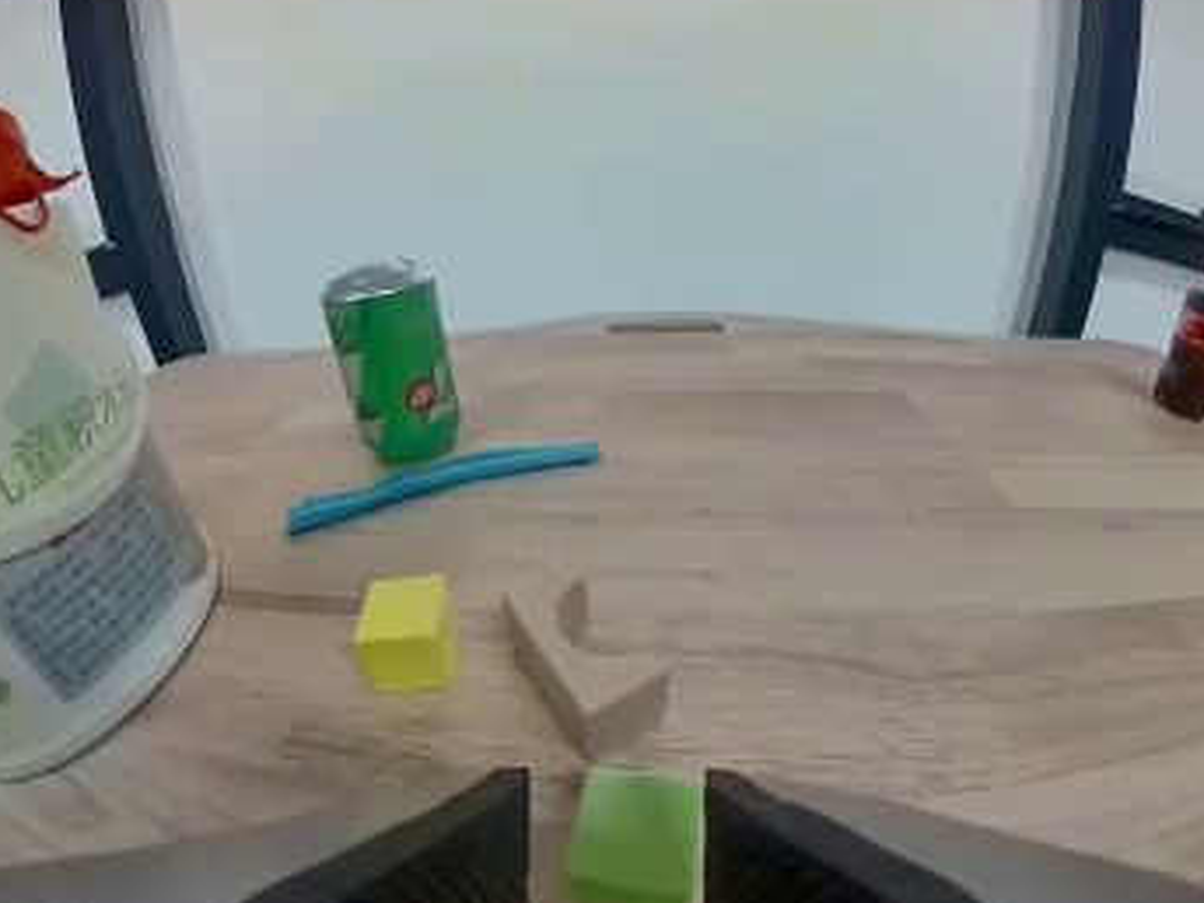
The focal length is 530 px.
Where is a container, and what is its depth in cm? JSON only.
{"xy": [383, 316], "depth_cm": 26.1}
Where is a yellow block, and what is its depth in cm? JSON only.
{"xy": [407, 628], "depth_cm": 17.2}
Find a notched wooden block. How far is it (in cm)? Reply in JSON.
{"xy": [603, 705], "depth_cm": 14.6}
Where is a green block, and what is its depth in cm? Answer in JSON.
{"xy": [635, 845], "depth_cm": 11.1}
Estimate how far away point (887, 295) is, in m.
0.822
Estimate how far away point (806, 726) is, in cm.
16.5
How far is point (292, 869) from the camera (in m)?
0.062
